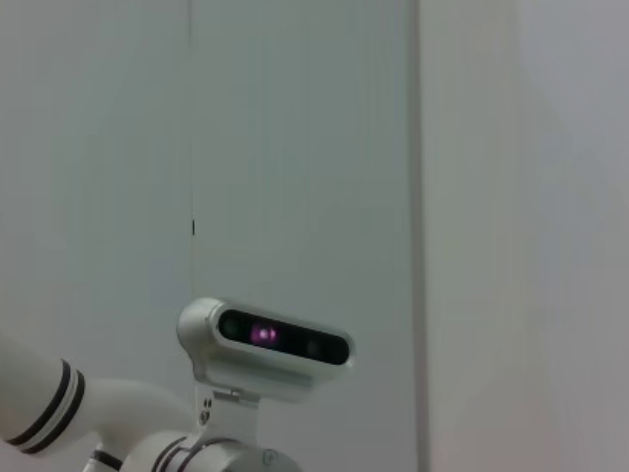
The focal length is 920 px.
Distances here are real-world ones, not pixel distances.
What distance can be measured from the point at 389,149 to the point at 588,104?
55.0cm

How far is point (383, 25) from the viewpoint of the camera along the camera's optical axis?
4.703ft

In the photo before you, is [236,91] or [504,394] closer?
[504,394]

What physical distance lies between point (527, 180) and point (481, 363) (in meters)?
0.26

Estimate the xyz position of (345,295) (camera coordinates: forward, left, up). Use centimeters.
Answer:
(143.0, -4.7, -9.1)

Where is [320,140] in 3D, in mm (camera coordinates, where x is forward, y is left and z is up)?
(1431, -10, 148)

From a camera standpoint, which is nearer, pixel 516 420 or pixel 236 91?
pixel 516 420

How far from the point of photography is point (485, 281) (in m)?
1.15

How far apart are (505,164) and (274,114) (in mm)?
458

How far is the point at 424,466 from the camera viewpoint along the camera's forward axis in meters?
1.39

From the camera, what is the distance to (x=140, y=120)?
1407 mm

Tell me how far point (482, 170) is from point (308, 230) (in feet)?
1.19

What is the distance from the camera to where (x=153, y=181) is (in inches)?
55.56

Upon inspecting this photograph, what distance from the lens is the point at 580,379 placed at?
0.94 m

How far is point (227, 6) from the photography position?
141.9 centimetres

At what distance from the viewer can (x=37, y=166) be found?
4.563ft

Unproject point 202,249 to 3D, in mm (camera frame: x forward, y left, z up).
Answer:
(1419, 172, -20)

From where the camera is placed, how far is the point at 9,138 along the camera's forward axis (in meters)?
1.38

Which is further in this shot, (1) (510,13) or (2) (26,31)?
(2) (26,31)

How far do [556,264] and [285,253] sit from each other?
540 mm

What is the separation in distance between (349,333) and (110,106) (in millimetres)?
506
